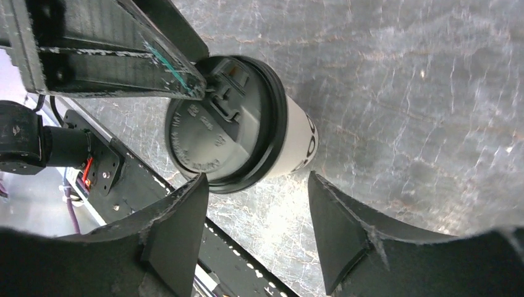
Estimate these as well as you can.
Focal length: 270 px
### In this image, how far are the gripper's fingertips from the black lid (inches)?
approx. 1.4 inches

